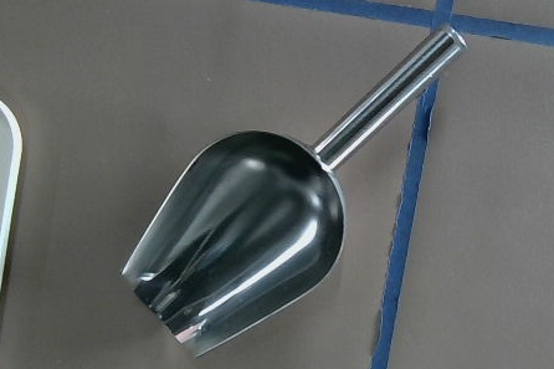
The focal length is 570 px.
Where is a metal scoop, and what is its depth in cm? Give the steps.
Location: (246, 234)
Endpoints: (159, 317), (449, 27)
Size in the image = √((449 − 159)² + (317 − 27)²) = 410 px
True size ≈ 23.8 cm
Distance from the camera = focal length × true size ÷ size in the image = 570 × 23.8 ÷ 410 = 33.1 cm
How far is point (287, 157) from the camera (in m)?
0.311
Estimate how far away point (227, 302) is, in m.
0.338
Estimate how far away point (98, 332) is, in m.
0.365
